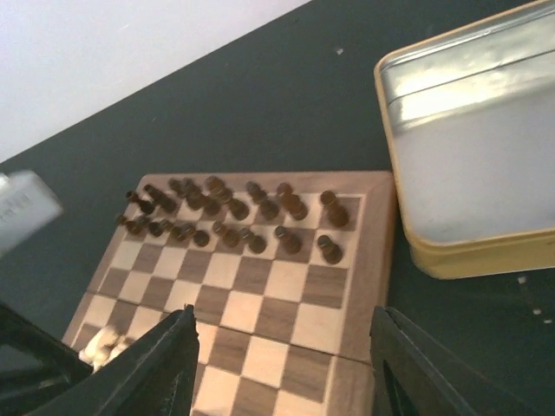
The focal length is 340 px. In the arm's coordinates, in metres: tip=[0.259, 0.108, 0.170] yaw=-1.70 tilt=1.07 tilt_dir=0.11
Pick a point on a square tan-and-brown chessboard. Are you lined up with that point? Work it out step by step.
Square tan-and-brown chessboard: pixel (284, 320)
Going straight down, the gripper lands at: (373, 378)
Gap right in the image ~ -0.058 m
Gap up in the image ~ 0.040 m
Image right, in the arm's axes = (cos(yaw), sin(yaw)) = (cos(-1.70), sin(-1.70)) = (-0.129, -0.992)
Image up, in the arm's axes = (-sin(yaw), cos(yaw)) = (0.992, -0.129)
Move = gap right * image right + gap up * image up = -0.058 * (-0.129, -0.992) + 0.040 * (0.992, -0.129) = (0.047, 0.052) m
Target = tip + move = (0.259, 0.108) + (0.047, 0.052) = (0.306, 0.160) m
Distance to move = sqrt(0.047**2 + 0.052**2) = 0.070 m
Lined up (within 0.02 m)? 0.070 >= 0.02, so no
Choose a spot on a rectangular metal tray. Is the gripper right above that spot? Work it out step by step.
Rectangular metal tray: pixel (466, 94)
Going straight down, the gripper lands at: (373, 378)
Gap right in the image ~ 0.111 m
Gap up in the image ~ 0.224 m
Image right, in the arm's axes = (cos(yaw), sin(yaw)) = (cos(-1.70), sin(-1.70)) = (-0.129, -0.992)
Image up, in the arm's axes = (-sin(yaw), cos(yaw)) = (0.992, -0.129)
Move = gap right * image right + gap up * image up = 0.111 * (-0.129, -0.992) + 0.224 * (0.992, -0.129) = (0.208, -0.139) m
Target = tip + move = (0.259, 0.108) + (0.208, -0.139) = (0.467, -0.031) m
Distance to move = sqrt(0.208**2 + (-0.139)**2) = 0.250 m
Lined up (within 0.02 m)? 0.250 >= 0.02, so no
